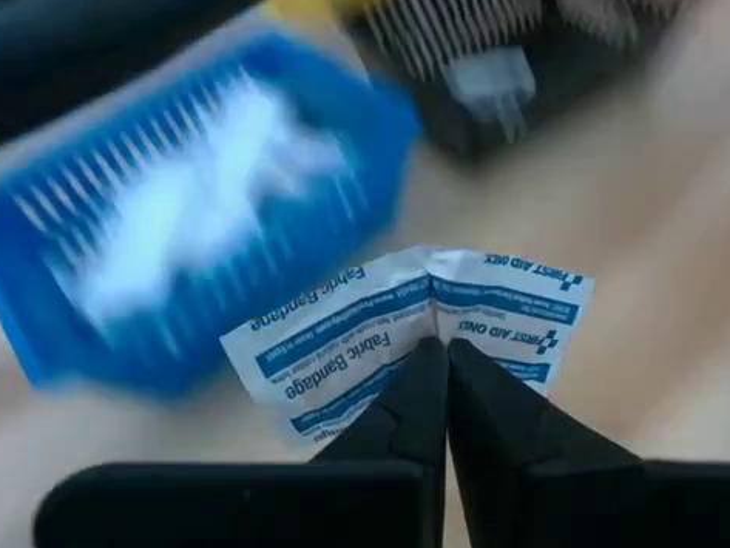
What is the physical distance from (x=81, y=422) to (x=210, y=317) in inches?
2.67

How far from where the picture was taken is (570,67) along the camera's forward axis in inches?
10.23

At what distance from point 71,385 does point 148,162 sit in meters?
0.10

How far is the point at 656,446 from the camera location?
15.8 cm

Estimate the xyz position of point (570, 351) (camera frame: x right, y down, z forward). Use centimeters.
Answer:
(7.8, 2.9, 18.3)

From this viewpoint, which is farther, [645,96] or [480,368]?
[645,96]

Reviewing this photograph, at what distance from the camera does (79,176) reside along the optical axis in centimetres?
22.6

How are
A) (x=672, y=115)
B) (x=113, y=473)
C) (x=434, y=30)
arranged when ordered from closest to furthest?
(x=113, y=473) → (x=672, y=115) → (x=434, y=30)

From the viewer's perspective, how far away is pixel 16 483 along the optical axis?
0.19m

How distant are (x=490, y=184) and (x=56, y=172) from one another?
19.3 centimetres

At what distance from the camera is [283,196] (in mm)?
203

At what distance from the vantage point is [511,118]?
21.5cm

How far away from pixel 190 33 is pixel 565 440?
39.5 cm

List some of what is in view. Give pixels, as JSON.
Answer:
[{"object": "folded white-and-blue bandage packet", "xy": [406, 335]}]

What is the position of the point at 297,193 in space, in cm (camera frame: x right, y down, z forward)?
(-2.7, -3.2, 20.2)

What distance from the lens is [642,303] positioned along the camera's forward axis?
0.19 meters

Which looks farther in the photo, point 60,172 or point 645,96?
point 645,96

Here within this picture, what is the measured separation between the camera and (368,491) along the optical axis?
35 millimetres
